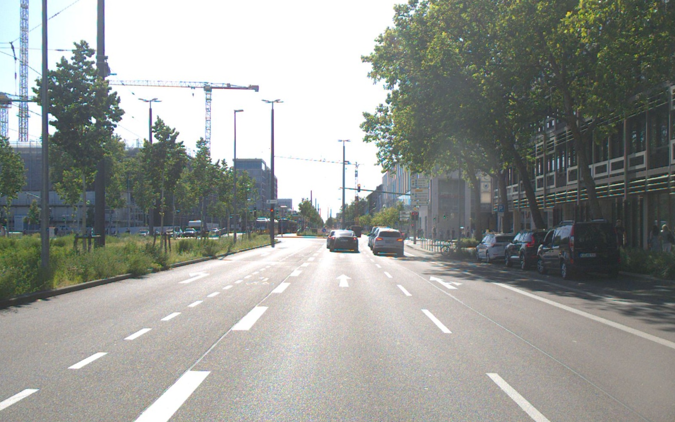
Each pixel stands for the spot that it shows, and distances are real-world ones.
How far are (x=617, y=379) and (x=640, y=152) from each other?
3310cm

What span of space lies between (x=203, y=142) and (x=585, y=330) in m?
31.6

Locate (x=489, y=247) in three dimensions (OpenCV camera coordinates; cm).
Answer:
(771, 176, 3503)

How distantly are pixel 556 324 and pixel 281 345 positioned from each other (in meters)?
4.86

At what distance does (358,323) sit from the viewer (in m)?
10.9

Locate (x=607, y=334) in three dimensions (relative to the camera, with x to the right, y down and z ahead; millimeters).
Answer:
(4034, 1755, 10291)

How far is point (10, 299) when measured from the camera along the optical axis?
1248 cm

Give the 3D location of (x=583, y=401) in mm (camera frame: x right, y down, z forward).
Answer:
(2198, 1614, 6133)

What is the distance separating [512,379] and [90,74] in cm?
1669

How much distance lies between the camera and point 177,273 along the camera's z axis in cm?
2105

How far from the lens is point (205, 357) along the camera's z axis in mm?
7994

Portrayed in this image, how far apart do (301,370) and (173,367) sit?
1.35 m

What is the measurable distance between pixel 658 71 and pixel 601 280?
11278 mm

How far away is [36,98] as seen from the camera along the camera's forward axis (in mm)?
19499

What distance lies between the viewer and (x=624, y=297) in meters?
15.8

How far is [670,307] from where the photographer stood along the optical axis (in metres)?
14.3

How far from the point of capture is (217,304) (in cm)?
1322

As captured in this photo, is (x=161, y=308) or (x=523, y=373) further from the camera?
(x=161, y=308)

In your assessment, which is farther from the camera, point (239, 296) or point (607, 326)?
point (239, 296)

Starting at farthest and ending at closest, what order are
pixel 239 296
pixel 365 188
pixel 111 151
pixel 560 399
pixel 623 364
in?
pixel 365 188, pixel 111 151, pixel 239 296, pixel 623 364, pixel 560 399

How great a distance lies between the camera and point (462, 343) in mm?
9206

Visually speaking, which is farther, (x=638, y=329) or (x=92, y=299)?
(x=92, y=299)

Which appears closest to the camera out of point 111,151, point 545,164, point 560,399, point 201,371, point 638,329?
point 560,399
